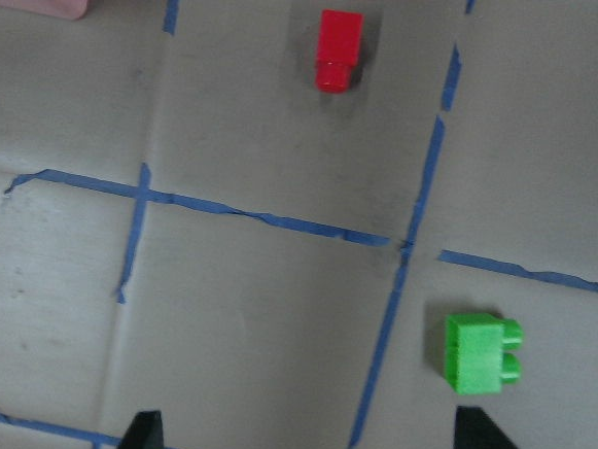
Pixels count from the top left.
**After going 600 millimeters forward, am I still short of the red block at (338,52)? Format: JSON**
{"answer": false}

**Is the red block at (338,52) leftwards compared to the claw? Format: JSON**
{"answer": false}

